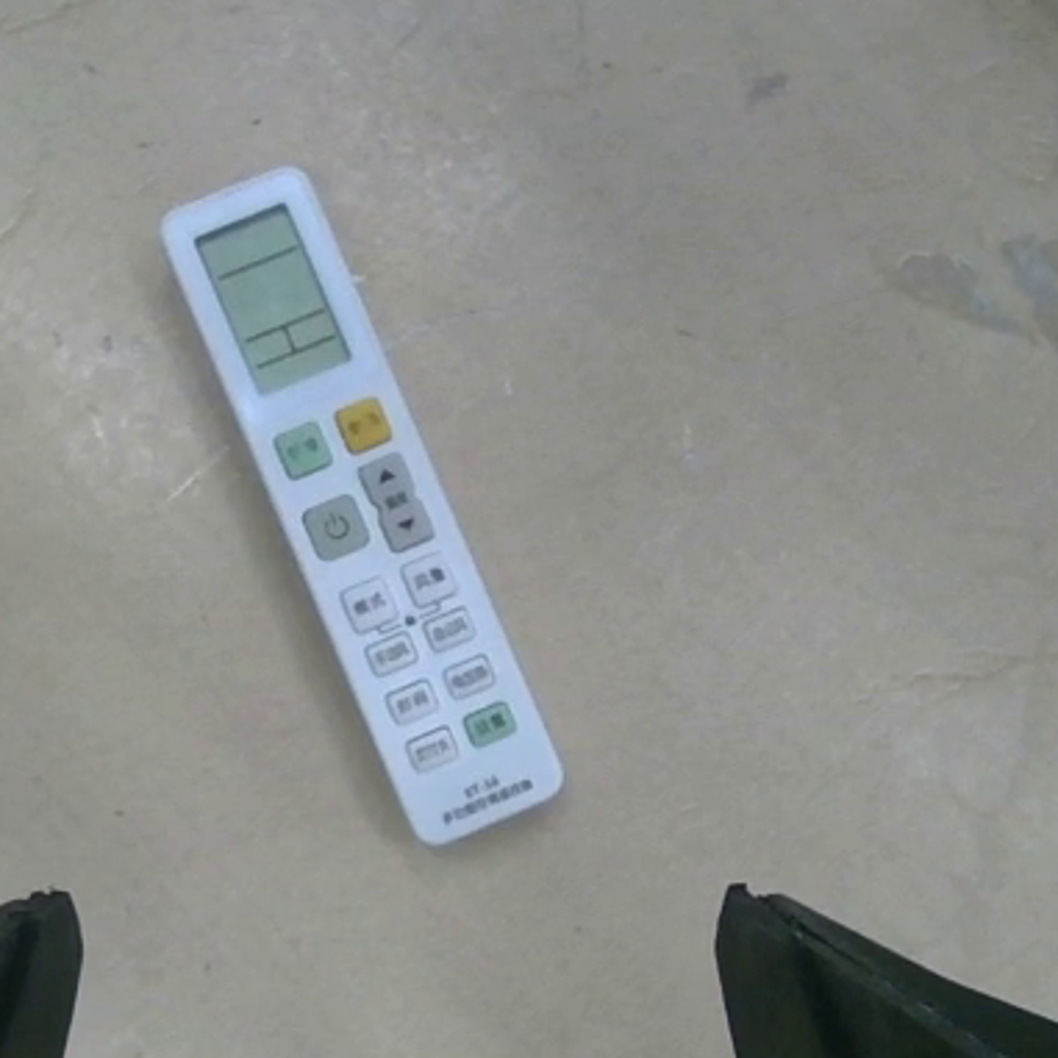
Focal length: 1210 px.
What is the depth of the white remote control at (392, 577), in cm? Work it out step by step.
Physical size ≈ 14.7 cm
Opposite edges: (226, 191), (497, 821)
Size in pixels = √((497 − 226)² + (821 − 191)²) = 686 px
Depth = focal length × physical size / size in pixels = 1210 × 14.7 / 686 = 25.9 cm
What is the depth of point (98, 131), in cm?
27.7
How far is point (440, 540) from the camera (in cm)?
26.0
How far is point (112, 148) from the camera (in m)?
0.277
